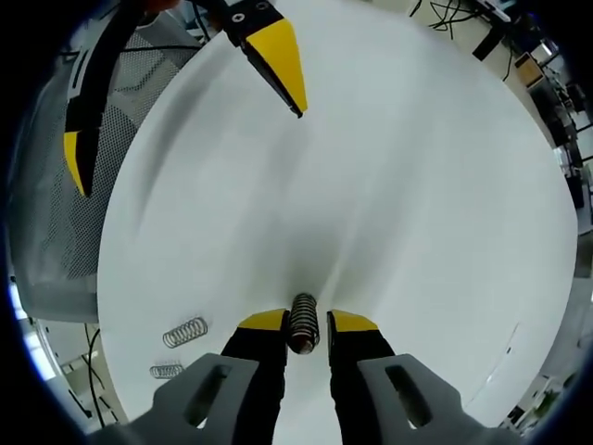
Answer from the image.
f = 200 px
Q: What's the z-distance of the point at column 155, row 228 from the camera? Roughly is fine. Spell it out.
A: fourteen centimetres
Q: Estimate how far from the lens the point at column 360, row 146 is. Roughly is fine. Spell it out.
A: fourteen centimetres
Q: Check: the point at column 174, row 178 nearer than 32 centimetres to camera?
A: yes
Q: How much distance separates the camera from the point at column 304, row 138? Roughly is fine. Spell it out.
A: fourteen centimetres
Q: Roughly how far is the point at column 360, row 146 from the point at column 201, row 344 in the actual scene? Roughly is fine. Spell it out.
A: twenty-one centimetres
